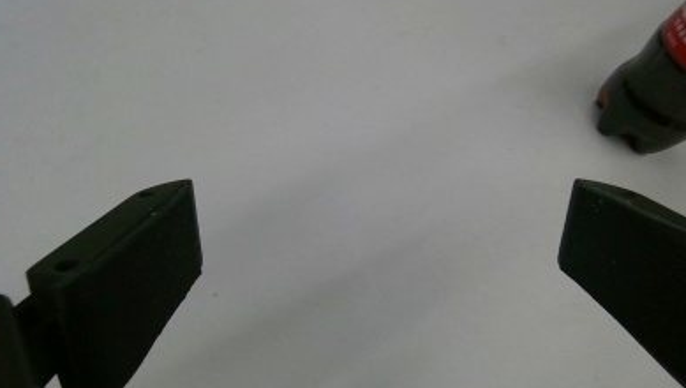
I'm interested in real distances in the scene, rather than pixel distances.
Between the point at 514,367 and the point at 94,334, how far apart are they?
0.182m

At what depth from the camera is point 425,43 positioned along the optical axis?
0.279 meters

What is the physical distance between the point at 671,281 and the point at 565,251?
0.025 m

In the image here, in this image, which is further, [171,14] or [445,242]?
[171,14]

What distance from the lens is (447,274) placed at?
200 millimetres

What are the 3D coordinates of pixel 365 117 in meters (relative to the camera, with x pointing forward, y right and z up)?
(0.243, 0.015, 0.049)

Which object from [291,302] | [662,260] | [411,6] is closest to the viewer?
[662,260]

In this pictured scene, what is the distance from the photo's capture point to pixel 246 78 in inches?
9.76

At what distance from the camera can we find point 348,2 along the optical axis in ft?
0.960

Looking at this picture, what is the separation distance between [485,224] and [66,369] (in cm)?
19.9

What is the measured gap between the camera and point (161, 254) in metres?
0.079

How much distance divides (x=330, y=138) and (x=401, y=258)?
84 millimetres

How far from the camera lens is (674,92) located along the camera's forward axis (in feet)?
0.702

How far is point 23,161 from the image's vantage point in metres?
0.206

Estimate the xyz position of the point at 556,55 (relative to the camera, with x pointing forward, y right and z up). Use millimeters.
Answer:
(288, 165, 107)

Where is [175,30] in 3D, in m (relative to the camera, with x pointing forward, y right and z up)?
(0.262, -0.115, 0.112)

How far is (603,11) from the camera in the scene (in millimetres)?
318

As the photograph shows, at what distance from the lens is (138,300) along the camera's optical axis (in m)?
0.072

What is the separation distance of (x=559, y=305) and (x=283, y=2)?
27.3 cm

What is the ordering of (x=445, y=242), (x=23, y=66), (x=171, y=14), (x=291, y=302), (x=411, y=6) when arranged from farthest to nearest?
(x=411, y=6) > (x=171, y=14) > (x=23, y=66) > (x=445, y=242) > (x=291, y=302)

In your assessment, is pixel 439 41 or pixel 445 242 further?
pixel 439 41

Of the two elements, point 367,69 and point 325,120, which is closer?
point 325,120

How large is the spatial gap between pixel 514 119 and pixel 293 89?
5.86 inches
